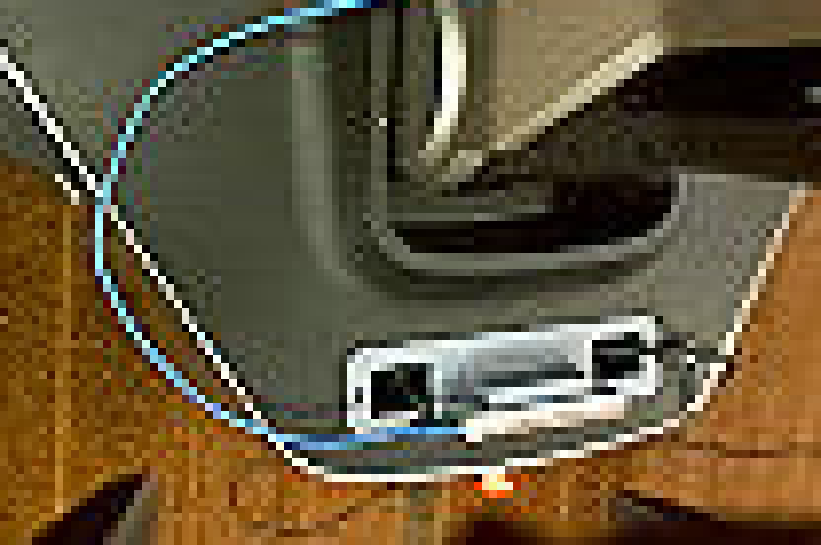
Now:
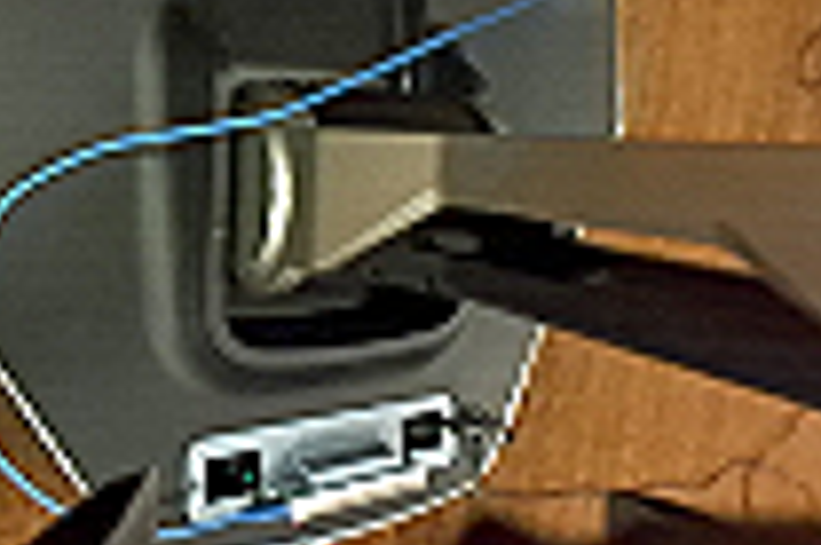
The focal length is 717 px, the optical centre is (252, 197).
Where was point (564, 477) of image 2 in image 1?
[781, 434]
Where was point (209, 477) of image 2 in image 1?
[374, 390]
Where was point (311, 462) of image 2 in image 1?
[487, 379]
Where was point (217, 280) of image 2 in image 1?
[379, 173]
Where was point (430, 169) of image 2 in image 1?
[651, 5]
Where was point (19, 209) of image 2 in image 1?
[170, 92]
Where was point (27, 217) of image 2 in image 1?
[178, 101]
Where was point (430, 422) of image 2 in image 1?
[628, 345]
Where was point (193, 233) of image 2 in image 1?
[350, 121]
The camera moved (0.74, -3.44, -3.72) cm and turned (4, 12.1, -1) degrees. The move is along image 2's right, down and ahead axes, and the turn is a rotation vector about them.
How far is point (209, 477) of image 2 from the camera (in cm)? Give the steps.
Match in image 1: (374, 390)
Lens distortion: small
Without the rotation = (374, 390) rotated by (-4, -12.1, 1) degrees = (218, 443)
Parallax in y = 443 - 477 = -34 px
Pixels from centre = 443 - 197 = 246 px
Depth = (focal length × move down - pixels from centre × move ahead) / parallax = (717 × (-3.44) - 246 × (-3.72)) / (-34) = (-2466.48 - (-915.12)) / (-34) = -1551.36 / (-34) = 45.6 cm
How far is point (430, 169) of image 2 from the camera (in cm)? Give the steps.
Match in image 1: (651, 5)
Lens distortion: small
Without the rotation = (651, 5) rotated by (-4, -12.1, 1) degrees = (469, 77)
Parallax in y = 77 - 169 = -92 px
Pixels from centre = 77 - 197 = -120 px
Depth = (focal length × move down - pixels from centre × move ahead) / parallax = (717 × (-3.44) - (-120) × (-3.72)) / (-92) = (-2466.48 - 446.4) / (-92) = -2912.88 / (-92) = 31.7 cm
